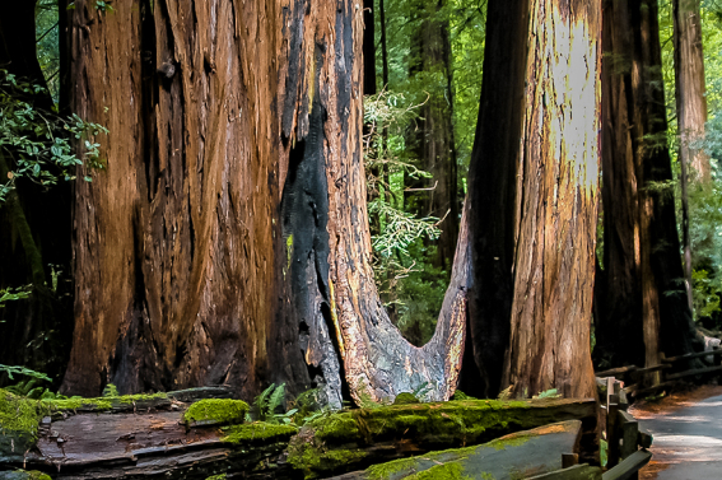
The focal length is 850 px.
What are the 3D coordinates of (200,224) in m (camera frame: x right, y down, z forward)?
(-1.38, -0.13, 7.32)

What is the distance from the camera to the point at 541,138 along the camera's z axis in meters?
8.86

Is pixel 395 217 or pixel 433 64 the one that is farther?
pixel 433 64

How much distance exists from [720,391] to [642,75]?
1023cm

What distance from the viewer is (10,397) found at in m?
5.02

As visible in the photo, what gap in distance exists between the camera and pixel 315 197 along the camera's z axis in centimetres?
751

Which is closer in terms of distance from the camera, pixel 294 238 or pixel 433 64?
pixel 294 238

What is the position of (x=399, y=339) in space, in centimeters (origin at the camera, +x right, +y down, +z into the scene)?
(36, 96, 810)

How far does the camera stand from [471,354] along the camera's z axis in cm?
876

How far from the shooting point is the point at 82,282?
809cm

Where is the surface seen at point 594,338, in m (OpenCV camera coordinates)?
(6.19, 2.62, 22.57)

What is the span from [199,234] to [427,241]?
39.6 ft

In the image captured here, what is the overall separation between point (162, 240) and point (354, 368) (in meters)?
2.04

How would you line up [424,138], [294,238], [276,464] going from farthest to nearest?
[424,138]
[294,238]
[276,464]

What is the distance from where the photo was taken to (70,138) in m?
8.16

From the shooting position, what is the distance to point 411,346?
8287mm

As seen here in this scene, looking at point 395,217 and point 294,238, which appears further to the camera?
point 395,217

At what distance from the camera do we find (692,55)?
24751 mm

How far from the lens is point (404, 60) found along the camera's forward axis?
20717 millimetres

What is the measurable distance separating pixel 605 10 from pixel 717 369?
12052 mm

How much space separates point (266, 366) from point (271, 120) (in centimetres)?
217

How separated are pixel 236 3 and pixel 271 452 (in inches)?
161

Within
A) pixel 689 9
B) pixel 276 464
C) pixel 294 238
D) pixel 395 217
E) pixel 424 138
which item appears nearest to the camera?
pixel 276 464
